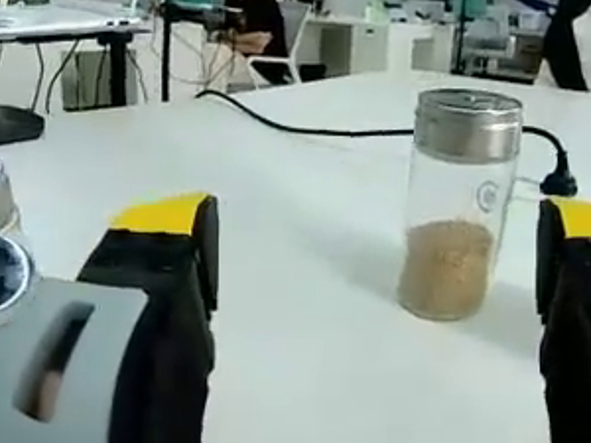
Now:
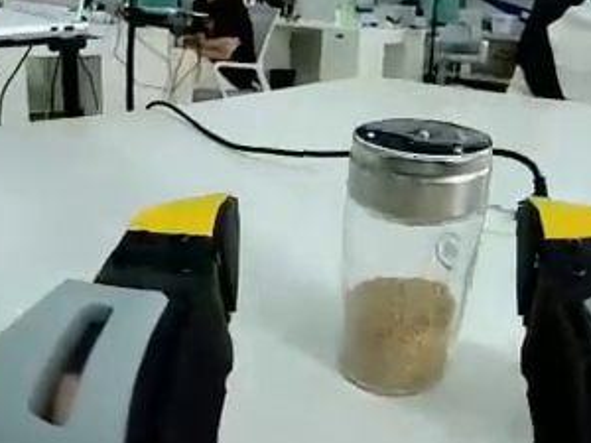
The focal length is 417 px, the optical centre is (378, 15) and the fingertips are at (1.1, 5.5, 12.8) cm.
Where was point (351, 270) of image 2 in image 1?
[409, 216]
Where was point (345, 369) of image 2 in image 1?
[403, 298]
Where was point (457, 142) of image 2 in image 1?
[495, 103]
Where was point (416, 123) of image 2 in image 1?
[458, 92]
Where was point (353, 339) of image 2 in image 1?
[411, 273]
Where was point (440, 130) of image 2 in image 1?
[479, 97]
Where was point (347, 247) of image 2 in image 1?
[409, 194]
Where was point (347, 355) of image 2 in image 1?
[405, 286]
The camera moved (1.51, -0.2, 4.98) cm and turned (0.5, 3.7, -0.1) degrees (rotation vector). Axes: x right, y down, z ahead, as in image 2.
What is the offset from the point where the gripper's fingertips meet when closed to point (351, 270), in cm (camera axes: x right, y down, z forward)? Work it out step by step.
Same point in image 1: (409, 216)
Lens distortion: too large to triangulate
Depth by eye ≈ 14.1 cm
Right of the camera ≈ -1.0 cm
Down from the camera ≈ 10.0 cm
From the fingertips = (right, down, depth) - fingertips = (-1.0, 10.0, 14.1) - (1.1, 5.5, 12.8) = (-2.1, 4.5, 1.3) cm
Would closing now pinch that exact spot? no
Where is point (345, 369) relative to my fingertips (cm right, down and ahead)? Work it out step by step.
Same point in image 1: (403, 298)
Lens distortion: too large to triangulate
Depth by eye ≈ 13.9 cm
Right of the camera ≈ -1.5 cm
Down from the camera ≈ 16.2 cm
From the fingertips = (right, down, depth) - fingertips = (-1.5, 16.2, 13.9) - (1.1, 5.5, 12.8) = (-2.6, 10.7, 1.1) cm
Would closing now pinch that exact spot? no
